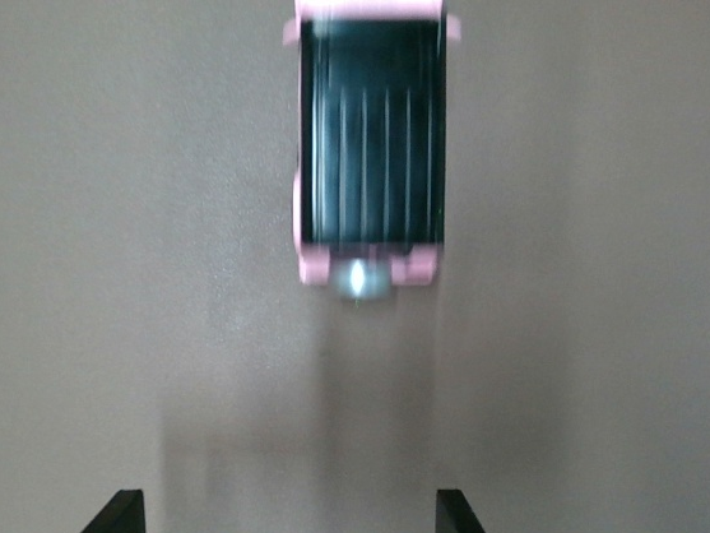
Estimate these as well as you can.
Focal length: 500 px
Aiming the end effector at the pink jeep toy requires, in the camera image, a move up.
Relative to the camera, the pink jeep toy sits at a depth of 14.3 cm.
The lateral correction needed for the pink jeep toy is to the right.
